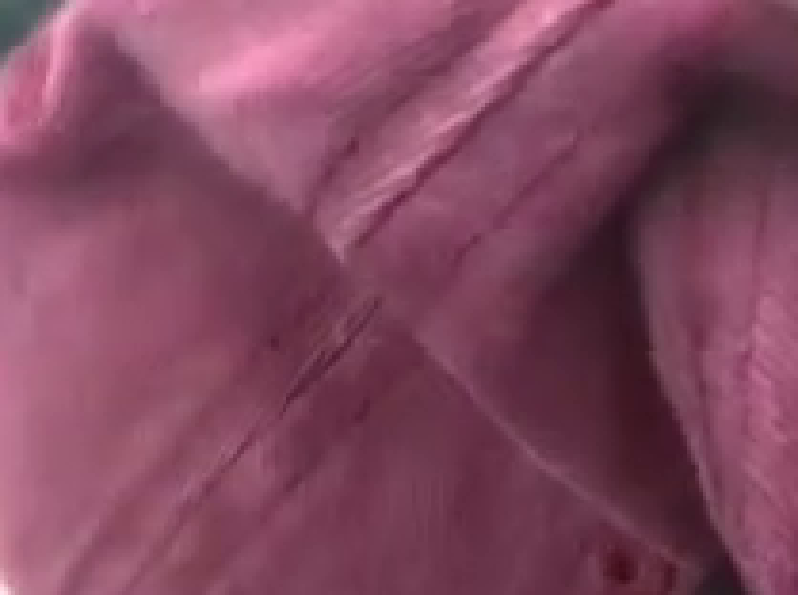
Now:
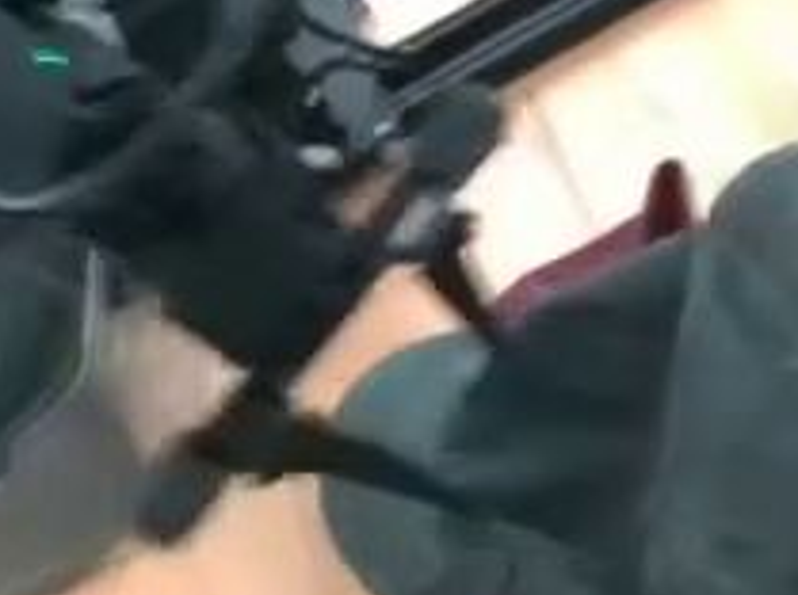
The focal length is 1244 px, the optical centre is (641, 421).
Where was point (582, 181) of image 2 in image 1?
out of view
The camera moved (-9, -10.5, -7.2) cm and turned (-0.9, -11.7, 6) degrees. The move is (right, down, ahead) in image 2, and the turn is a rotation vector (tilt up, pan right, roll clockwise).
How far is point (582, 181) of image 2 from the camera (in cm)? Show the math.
Match in image 1: out of view, so can't triangulate
Depth by eye ≈ 68.4 cm
